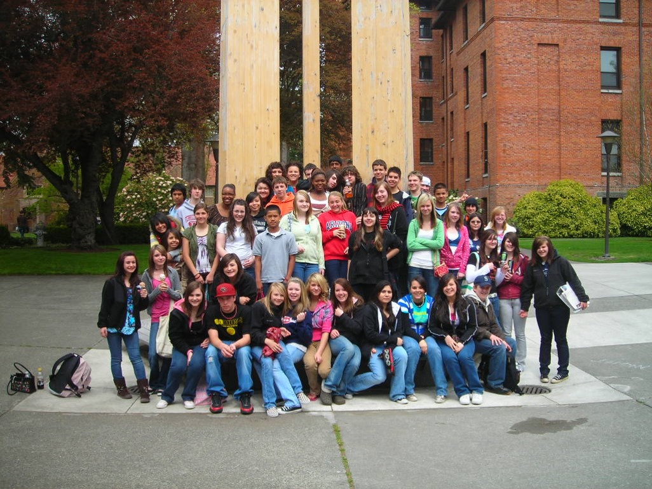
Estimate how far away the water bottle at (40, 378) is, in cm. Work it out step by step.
Opposite edges: (40, 367), (40, 389)
Physical size ≈ 23.0 cm
Size in pixels = 389 - 367 = 22 px
Focal length ≈ 650 px
Depth = focal length × physical size / size in pixels = 650 × 23.0 / 22 = 679.5 cm
